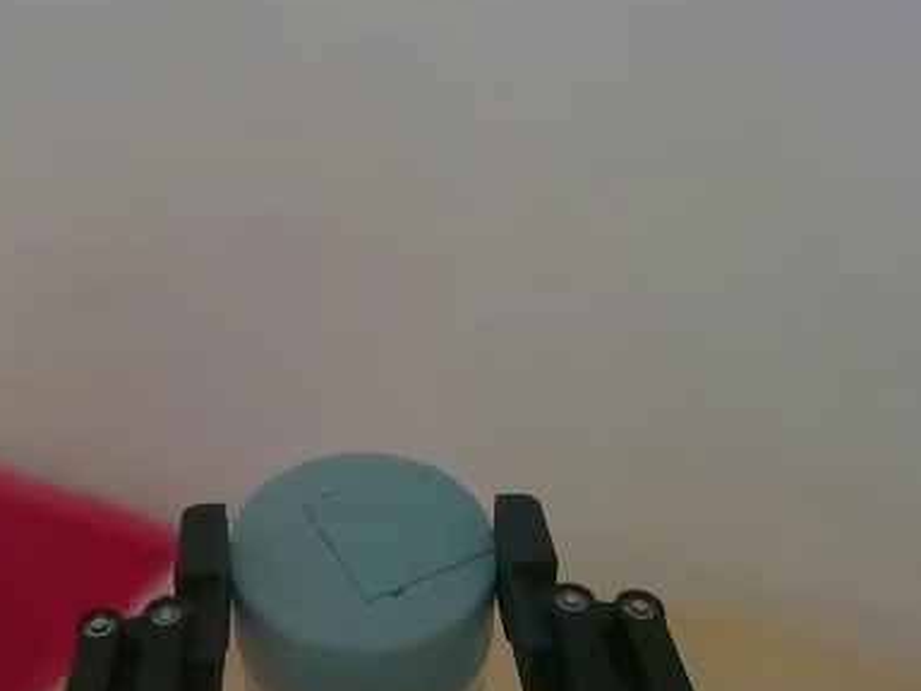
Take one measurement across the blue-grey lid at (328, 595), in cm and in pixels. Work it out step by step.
Physical span ≈ 4.3 cm
Edges: (235, 601), (492, 586)
Span in pixels = √((492 − 235)² + (601 − 586)²) = 257 px
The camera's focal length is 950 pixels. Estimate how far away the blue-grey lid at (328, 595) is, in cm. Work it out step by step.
Depth = focal length × physical span / span in pixels = 950 × 4.3 / 257 = 15.9 cm
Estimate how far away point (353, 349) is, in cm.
39.7
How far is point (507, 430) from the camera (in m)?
0.381
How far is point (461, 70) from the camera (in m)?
0.338
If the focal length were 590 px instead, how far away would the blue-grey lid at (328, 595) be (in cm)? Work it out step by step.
Depth = focal length × physical span / span in pixels = 590 × 4.3 / 257 = 9.9 cm
